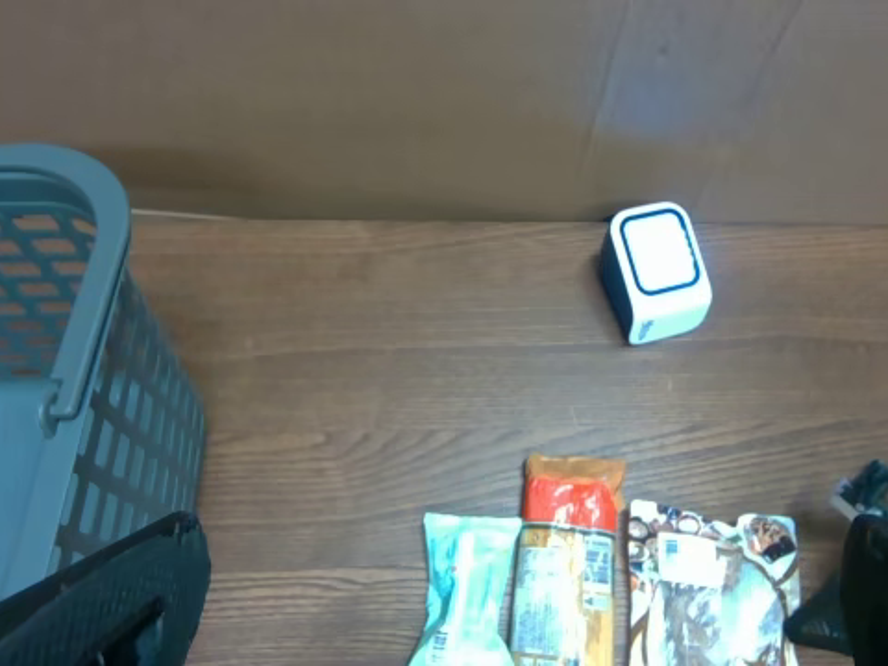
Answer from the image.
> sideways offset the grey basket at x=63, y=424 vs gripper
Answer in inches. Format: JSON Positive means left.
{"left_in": 9.0}
